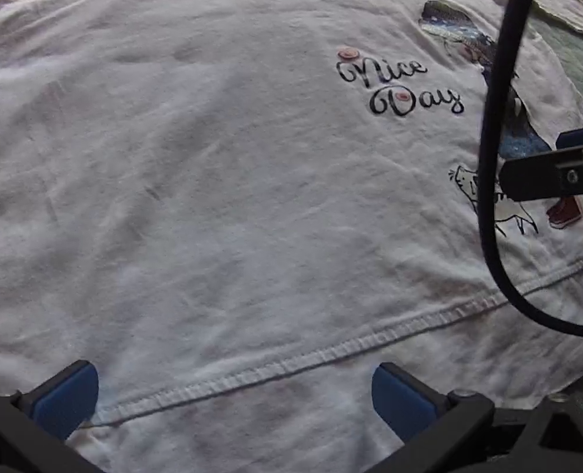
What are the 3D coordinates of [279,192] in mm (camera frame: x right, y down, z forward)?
(-5, -20, 194)

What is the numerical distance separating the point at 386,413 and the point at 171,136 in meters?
0.149

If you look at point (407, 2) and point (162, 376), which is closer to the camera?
point (162, 376)

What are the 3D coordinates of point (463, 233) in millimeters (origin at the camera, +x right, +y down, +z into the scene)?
(84, -2, 202)

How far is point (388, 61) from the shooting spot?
0.248 m

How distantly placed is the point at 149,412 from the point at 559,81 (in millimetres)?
377

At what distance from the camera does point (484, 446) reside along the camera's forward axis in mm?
86

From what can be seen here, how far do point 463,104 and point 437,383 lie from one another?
0.547ft

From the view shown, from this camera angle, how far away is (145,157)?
0.613 ft

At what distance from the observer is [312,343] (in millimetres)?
166

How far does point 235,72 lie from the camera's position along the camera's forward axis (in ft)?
0.713

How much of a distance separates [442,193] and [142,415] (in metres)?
0.169

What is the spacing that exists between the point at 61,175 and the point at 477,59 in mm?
276

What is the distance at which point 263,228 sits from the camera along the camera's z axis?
18.5 cm

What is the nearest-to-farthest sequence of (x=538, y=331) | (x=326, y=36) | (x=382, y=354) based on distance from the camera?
1. (x=382, y=354)
2. (x=538, y=331)
3. (x=326, y=36)

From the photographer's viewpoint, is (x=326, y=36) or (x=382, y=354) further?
(x=326, y=36)

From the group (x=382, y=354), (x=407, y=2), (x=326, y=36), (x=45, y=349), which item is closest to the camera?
(x=45, y=349)

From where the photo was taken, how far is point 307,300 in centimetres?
17.4

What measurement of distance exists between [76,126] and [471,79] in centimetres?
24.0

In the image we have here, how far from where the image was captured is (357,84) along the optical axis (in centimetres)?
23.2

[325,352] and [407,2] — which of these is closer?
[325,352]

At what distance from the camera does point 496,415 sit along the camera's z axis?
0.297 feet

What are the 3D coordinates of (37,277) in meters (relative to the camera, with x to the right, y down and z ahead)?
(-0.101, 0.016, 0.154)
